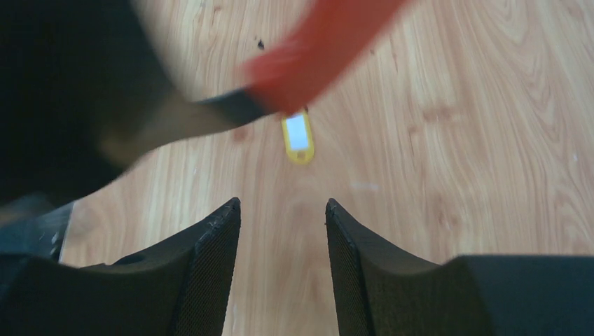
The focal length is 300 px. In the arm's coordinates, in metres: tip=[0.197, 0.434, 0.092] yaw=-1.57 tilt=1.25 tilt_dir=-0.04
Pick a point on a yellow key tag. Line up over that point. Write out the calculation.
Yellow key tag: pixel (298, 136)
Going straight down, the gripper lands at: (275, 230)
Gap right in the picture ≈ 0.015 m
Gap up in the picture ≈ 0.073 m
Picture right, in the arm's axes = (cos(yaw), sin(yaw)) = (cos(-1.57), sin(-1.57)) = (0.001, -1.000)
Picture up, in the arm's axes = (-sin(yaw), cos(yaw)) = (1.000, 0.001)
Move = gap right * picture right + gap up * picture up = 0.015 * (0.001, -1.000) + 0.073 * (1.000, 0.001) = (0.073, -0.015) m
New position = tip + move = (0.197, 0.434) + (0.073, -0.015) = (0.270, 0.419) m
Length of the move = sqrt(0.073^2 + (-0.015)^2) = 0.075 m
Lined up before the move (within 0.02 m)? 0.075 >= 0.02, so no
